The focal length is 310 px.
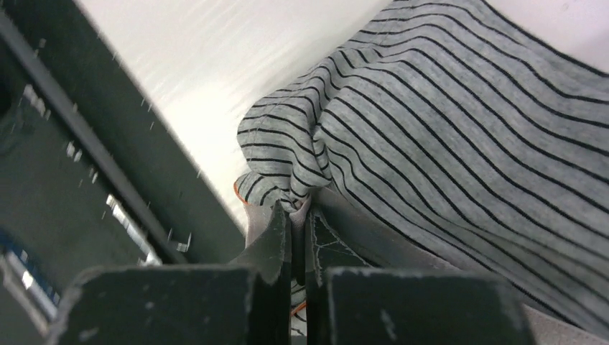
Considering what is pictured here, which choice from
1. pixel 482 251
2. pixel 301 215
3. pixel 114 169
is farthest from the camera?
pixel 114 169

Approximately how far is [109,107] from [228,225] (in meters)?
0.09

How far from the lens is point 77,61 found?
161 mm

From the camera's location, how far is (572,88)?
0.447 ft

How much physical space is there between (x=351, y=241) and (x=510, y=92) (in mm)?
99

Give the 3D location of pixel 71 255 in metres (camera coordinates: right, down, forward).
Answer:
(-0.123, 0.043, 0.163)

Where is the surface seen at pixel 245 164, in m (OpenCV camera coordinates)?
(-0.029, -0.005, 0.159)

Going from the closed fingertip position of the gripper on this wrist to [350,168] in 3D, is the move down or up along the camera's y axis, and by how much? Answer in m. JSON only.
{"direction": "up", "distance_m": 0.019}

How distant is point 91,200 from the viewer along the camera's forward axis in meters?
0.16

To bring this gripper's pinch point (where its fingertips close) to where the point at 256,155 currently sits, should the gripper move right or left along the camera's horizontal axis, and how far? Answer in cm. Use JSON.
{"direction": "left", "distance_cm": 2.0}

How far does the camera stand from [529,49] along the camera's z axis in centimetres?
14.0

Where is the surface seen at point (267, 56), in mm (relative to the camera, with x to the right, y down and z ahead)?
(-17, -58, 153)

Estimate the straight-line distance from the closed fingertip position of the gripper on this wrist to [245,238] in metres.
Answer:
0.04

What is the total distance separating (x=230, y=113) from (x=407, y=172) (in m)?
0.09

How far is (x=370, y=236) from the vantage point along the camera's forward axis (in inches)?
5.80

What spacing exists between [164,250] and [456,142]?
156 mm

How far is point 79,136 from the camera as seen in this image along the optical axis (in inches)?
6.38

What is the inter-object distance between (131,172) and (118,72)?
0.171ft

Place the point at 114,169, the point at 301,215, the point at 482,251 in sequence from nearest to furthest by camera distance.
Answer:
the point at 301,215 < the point at 482,251 < the point at 114,169

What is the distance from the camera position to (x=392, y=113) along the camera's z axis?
5.41 inches

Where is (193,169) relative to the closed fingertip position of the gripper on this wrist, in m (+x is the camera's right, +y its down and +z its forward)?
(-0.056, -0.019, 0.014)

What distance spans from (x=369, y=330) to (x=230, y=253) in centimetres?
14.7

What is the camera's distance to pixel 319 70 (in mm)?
144

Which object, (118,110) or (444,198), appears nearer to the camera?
(444,198)

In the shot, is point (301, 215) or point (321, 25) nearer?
point (301, 215)

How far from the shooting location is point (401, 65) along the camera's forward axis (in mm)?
139

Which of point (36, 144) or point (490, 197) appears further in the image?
point (36, 144)
